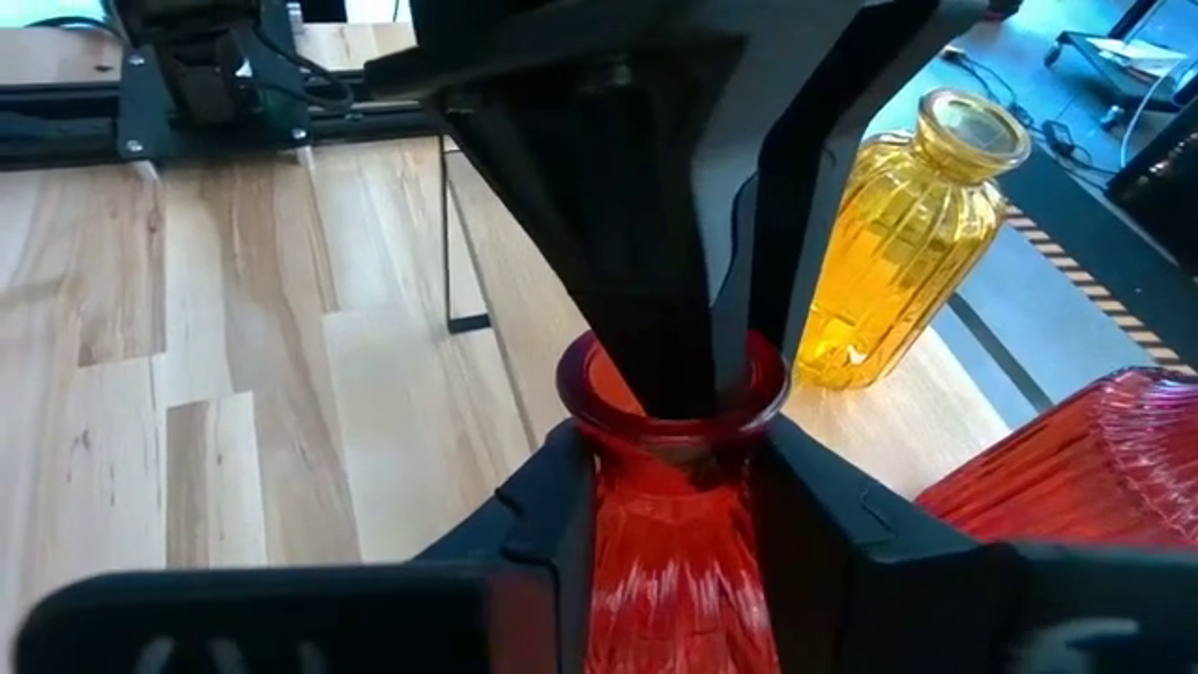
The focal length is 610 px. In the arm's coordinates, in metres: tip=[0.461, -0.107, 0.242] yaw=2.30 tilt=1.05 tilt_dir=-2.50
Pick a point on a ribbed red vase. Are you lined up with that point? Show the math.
Ribbed red vase: pixel (680, 616)
Going straight down, the gripper lands at: (670, 441)
Offset right in the picture ~ 0.004 m
Offset up in the picture ~ -0.026 m
Picture right, in the arm's axes = (cos(yaw), sin(yaw)) = (cos(2.30), sin(2.30)) = (-0.666, 0.746)
Picture up, in the arm's axes = (-sin(yaw), cos(yaw)) = (-0.746, -0.666)
Move = offset right * picture right + offset up * picture up = 0.004 * (-0.666, 0.746) + (-0.026) * (-0.746, -0.666) = (0.017, 0.020) m
New position = tip + move = (0.461, -0.107) + (0.017, 0.020) = (0.478, -0.087) m
Length of the move = sqrt(0.017**2 + 0.020**2) = 0.026 m
Lined up (within 0.02 m)? 0.026 >= 0.02, so no
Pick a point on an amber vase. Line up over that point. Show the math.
Amber vase: pixel (921, 205)
Going straight down, the gripper lands at: (670, 441)
Offset right in the picture ~ 0.089 m
Offset up in the picture ~ 0.099 m
Picture right, in the arm's axes = (cos(yaw), sin(yaw)) = (cos(2.30), sin(2.30)) = (-0.666, 0.746)
Picture up, in the arm's axes = (-sin(yaw), cos(yaw)) = (-0.746, -0.666)
Move = offset right * picture right + offset up * picture up = 0.089 * (-0.666, 0.746) + 0.099 * (-0.746, -0.666) = (-0.133, 0.000) m
New position = tip + move = (0.461, -0.107) + (-0.133, 0.000) = (0.328, -0.107) m
Length of the move = sqrt((-0.133)**2 + 0.000**2) = 0.133 m
Already lined up (within 0.02 m)? 0.133 >= 0.02, so no
